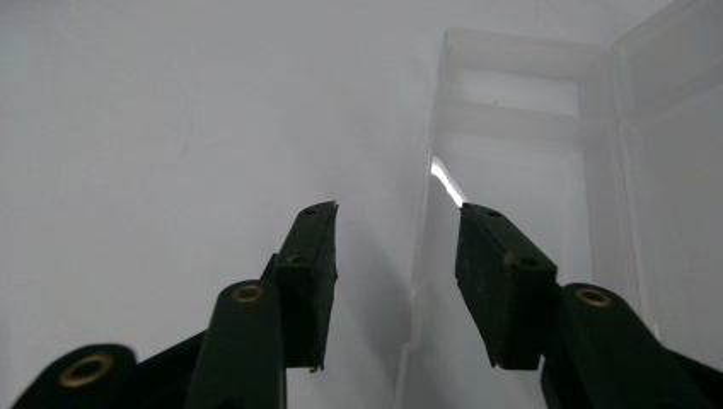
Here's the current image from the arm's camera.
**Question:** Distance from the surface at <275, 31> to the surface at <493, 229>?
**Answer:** Close to 0.169 meters.

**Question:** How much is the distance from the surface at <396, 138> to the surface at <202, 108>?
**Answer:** They're about 0.094 meters apart.

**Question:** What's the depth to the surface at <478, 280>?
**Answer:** I'd say 0.088 meters.

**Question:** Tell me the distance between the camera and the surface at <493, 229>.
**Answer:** About 0.085 meters.

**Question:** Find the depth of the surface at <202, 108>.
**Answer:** Somewhere near 0.177 meters.

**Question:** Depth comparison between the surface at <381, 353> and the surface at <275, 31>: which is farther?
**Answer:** It would be the surface at <275, 31>.

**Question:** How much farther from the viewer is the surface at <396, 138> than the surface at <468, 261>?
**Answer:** 0.074 meters.

